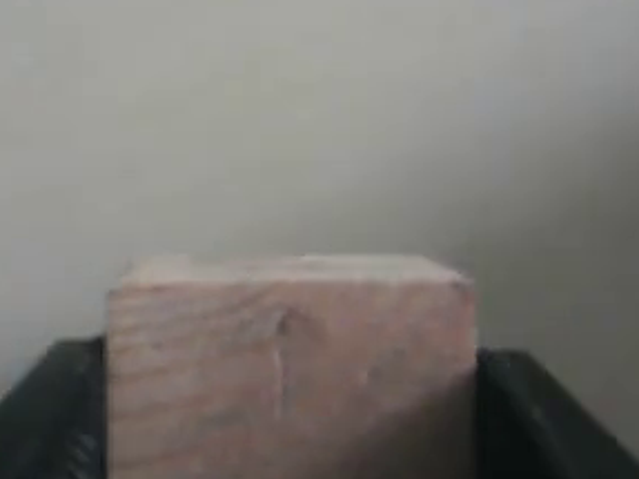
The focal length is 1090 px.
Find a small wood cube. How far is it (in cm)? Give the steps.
Position in the image: (292, 395)
Edges: (111, 460), (473, 458)
Size in pixels = sqrt((473 - 111)^2 + (460 - 458)^2) = 362 px
True size: about 3.5 cm
Depth = focal length * true size / size in pixels = 1090 * 3.5 / 362 = 10.5 cm
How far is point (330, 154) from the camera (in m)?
0.184
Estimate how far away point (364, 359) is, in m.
0.106
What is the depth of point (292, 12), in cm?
18.2
